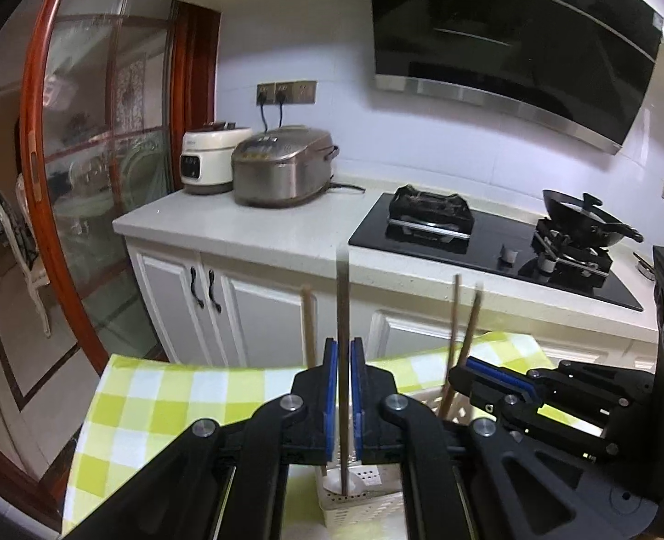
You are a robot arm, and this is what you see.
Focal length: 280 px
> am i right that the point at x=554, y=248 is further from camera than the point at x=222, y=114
no
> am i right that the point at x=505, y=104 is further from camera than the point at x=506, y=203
no
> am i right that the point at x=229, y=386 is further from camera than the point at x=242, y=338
no
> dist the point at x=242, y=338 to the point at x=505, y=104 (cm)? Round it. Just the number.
109
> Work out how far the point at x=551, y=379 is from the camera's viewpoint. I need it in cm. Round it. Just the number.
12
